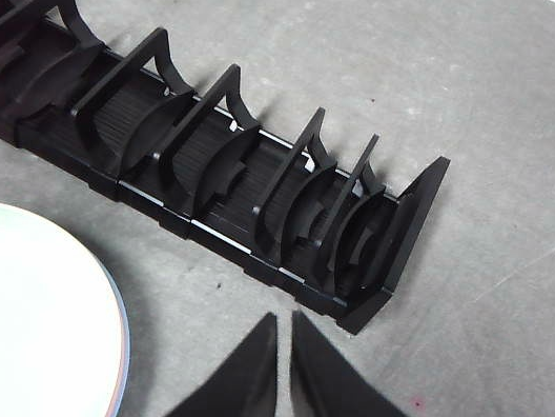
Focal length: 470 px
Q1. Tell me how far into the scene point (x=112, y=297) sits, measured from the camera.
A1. 299 millimeters.

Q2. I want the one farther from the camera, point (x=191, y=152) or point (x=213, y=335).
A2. Point (x=191, y=152).

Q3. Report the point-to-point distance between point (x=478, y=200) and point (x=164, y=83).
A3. 293 millimeters.

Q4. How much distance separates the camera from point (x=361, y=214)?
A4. 364 millimeters.

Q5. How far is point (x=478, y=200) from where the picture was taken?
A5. 418 millimeters.

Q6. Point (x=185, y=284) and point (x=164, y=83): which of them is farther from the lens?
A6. Point (x=164, y=83).

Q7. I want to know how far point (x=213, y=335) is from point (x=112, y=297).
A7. 72 millimeters.

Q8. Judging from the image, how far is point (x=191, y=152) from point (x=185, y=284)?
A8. 108 millimeters.

